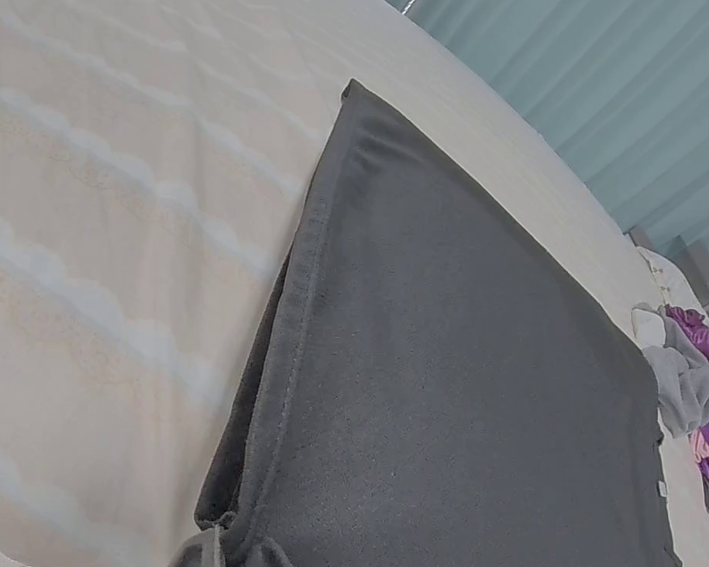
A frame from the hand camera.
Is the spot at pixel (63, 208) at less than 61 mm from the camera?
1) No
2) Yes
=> 1
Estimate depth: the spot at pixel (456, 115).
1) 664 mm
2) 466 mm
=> 1
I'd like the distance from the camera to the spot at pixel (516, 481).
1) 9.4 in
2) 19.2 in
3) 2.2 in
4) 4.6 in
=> 1
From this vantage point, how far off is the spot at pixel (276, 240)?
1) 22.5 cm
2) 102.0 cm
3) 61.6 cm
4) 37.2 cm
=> 1
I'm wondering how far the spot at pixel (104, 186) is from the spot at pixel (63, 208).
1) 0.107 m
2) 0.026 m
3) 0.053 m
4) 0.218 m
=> 2
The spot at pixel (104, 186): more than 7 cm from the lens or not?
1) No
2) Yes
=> 2
